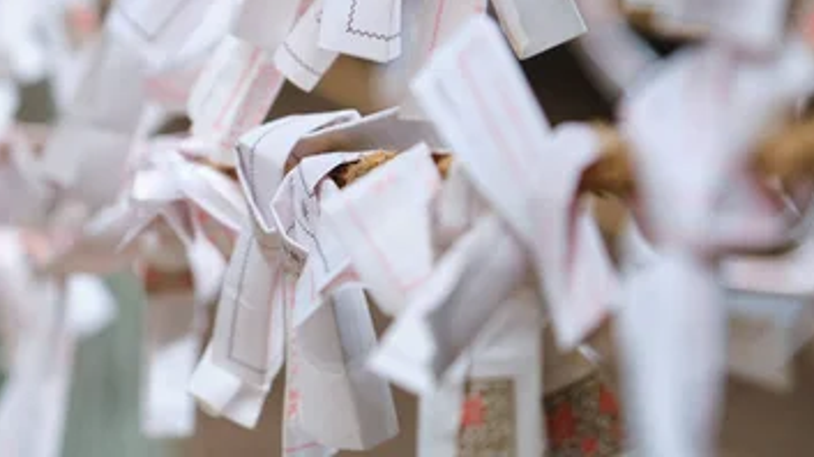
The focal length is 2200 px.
Question: In the real world, how long is the paper bow near x=294, y=301, in cm?
Answer: 9.5

Question: From where this photo was taken, how far away is the paper bow near x=294, y=301, in cm?
Answer: 65.0

